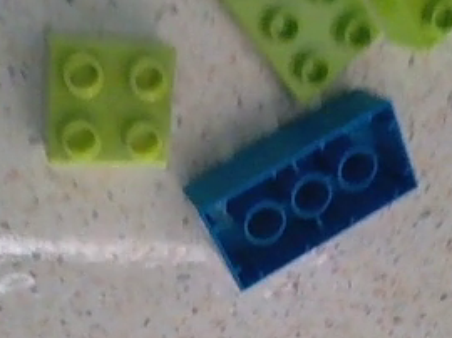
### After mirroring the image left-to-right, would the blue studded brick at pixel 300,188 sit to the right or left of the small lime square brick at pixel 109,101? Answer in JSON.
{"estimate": "left"}

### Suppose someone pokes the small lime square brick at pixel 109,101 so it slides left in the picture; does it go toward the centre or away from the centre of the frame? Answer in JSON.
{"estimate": "away from the centre"}

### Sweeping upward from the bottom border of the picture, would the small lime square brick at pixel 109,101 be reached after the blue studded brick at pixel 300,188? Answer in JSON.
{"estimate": "yes"}

